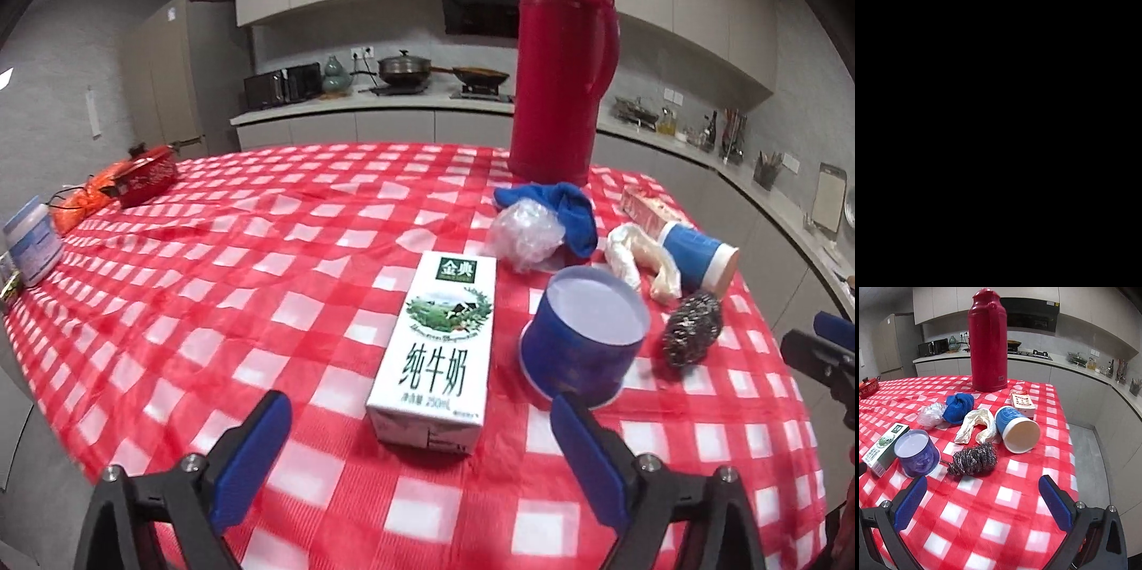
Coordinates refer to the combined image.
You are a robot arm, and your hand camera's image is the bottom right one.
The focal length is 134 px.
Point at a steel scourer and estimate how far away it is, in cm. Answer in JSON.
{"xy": [973, 459], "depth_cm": 19.3}
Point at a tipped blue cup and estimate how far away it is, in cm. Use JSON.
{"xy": [1016, 430], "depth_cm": 21.1}
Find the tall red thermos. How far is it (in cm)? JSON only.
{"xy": [988, 341], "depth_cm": 31.8}
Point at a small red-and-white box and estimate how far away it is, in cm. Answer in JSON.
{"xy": [1022, 401], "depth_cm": 32.0}
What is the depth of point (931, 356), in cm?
177.3
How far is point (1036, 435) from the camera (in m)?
0.227
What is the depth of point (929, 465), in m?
0.214
